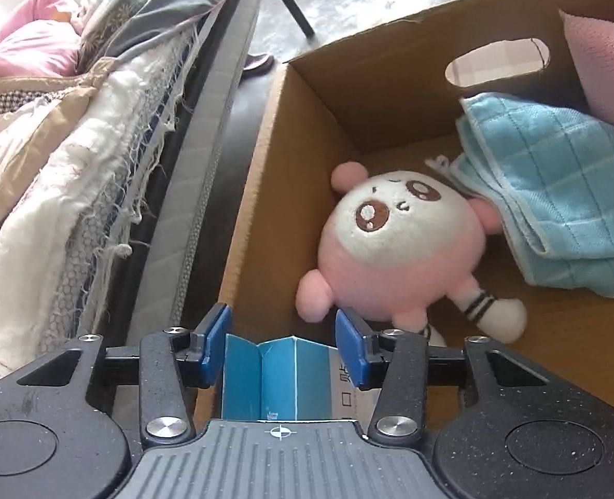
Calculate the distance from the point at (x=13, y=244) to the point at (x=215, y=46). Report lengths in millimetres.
584mm.
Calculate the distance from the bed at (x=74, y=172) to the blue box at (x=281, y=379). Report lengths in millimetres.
330mm.
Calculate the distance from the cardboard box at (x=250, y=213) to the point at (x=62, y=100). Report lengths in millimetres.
377mm.
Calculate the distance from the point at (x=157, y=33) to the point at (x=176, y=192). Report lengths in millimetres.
246mm.
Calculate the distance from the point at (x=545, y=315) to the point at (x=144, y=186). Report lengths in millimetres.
403mm.
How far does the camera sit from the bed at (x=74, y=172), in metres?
0.339m.
